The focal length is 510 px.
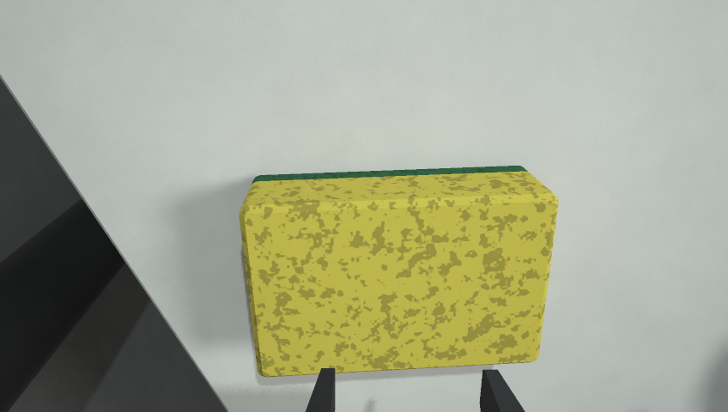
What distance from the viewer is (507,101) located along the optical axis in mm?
183

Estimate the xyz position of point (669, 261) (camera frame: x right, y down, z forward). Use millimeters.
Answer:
(125, 23, 211)

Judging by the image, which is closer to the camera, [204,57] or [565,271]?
[204,57]

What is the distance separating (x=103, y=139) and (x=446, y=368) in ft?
0.541

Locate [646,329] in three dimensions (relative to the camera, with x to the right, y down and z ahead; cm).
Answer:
(12.3, 5.4, 22.3)

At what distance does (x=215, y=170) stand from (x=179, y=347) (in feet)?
2.539

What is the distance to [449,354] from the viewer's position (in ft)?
0.596

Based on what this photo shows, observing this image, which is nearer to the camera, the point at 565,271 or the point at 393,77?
the point at 393,77

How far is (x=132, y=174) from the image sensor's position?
18.5 centimetres

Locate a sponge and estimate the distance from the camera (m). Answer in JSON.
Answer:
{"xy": [397, 269], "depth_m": 0.168}

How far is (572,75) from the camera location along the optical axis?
18.1 centimetres

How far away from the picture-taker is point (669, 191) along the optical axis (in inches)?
7.86

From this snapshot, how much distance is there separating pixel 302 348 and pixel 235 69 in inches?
3.84

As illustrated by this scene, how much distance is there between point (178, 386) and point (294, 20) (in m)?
0.789

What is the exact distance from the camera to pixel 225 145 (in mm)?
183

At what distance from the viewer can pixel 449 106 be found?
0.182 metres

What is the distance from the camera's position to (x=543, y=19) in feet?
0.568

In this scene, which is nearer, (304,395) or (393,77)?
(393,77)
